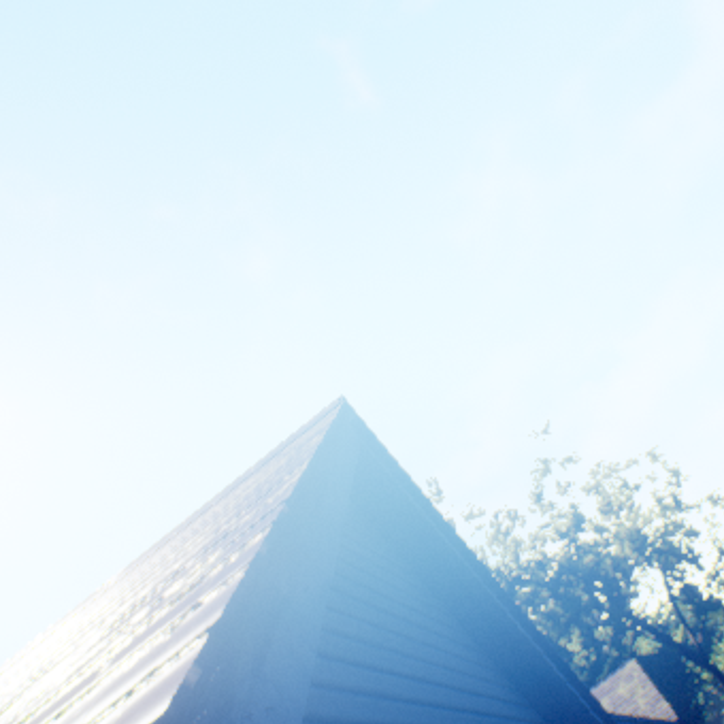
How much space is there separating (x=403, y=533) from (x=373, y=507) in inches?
14.0

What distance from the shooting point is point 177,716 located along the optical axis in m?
1.03

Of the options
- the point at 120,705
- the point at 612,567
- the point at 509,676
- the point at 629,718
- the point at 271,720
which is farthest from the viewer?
the point at 629,718

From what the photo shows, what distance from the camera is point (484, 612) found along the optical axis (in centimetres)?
603

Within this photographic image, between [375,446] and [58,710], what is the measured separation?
13.1 ft

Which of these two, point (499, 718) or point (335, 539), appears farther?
point (499, 718)

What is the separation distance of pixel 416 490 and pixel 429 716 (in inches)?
89.1

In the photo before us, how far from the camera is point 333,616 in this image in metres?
3.44

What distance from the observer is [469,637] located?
5979mm

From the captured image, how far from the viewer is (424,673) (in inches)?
161

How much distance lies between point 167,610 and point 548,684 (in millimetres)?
5367

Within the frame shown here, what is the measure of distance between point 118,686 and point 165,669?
267mm

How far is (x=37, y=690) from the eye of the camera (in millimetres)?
2528

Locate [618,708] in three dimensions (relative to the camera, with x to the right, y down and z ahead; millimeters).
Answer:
(15602, 21249, 40554)

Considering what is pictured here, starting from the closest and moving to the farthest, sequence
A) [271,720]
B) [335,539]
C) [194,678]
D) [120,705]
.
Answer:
[194,678], [120,705], [271,720], [335,539]

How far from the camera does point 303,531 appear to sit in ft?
7.20

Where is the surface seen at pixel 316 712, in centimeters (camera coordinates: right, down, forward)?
(-17, 135, 257)

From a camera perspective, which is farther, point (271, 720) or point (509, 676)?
point (509, 676)

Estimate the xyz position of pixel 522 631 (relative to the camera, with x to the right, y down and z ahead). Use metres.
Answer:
(1.42, 2.41, 5.91)

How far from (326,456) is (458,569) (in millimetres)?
2868

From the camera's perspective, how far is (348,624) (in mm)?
3543

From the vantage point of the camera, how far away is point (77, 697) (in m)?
1.72
